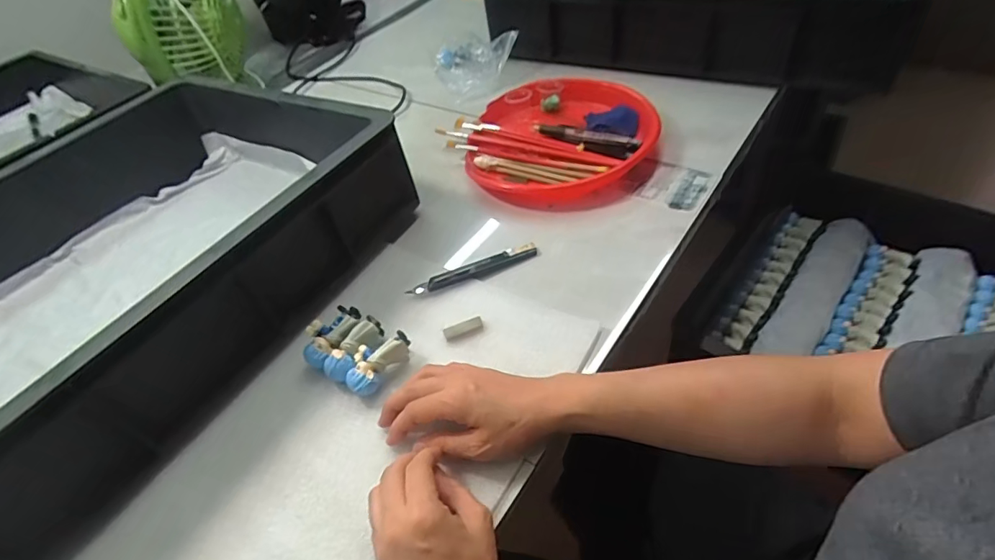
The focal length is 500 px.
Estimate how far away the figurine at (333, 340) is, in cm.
46.4
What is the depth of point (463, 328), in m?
0.463
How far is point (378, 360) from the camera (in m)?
0.424
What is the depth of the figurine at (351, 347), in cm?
45.0
